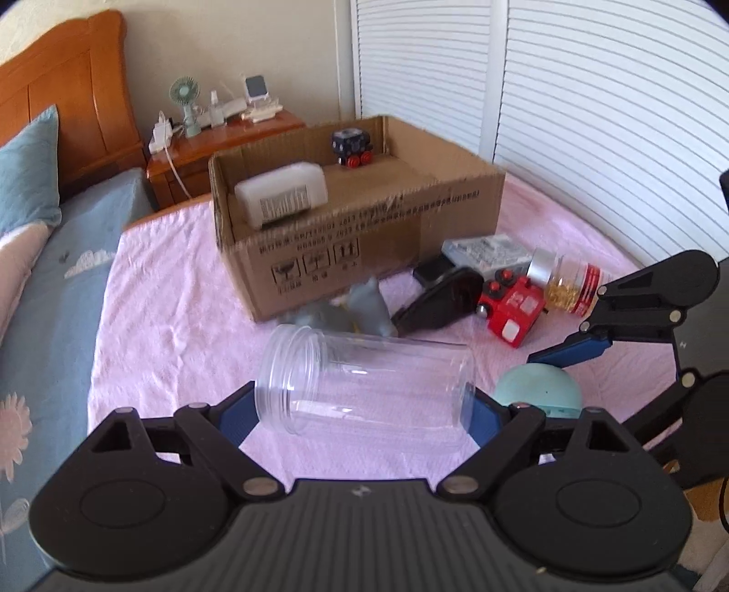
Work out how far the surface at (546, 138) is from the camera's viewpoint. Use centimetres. approx. 52.2 cm
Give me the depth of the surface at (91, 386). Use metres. approx. 0.223 m
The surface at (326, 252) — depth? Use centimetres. approx. 24.6 cm
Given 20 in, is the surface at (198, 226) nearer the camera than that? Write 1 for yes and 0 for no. 1
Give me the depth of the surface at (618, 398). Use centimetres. approx. 19.3 cm
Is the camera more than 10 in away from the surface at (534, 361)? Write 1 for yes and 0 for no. 0
